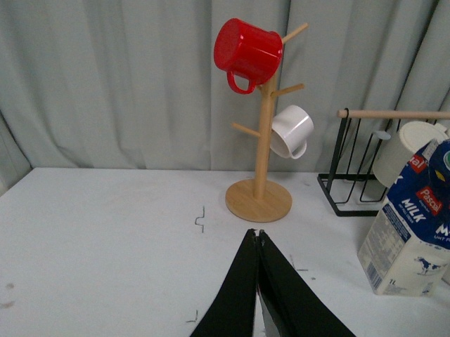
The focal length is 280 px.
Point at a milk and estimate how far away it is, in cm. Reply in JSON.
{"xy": [411, 225], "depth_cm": 32.2}
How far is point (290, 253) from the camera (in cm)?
43.2
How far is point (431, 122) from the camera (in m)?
0.503
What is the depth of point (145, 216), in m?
0.501
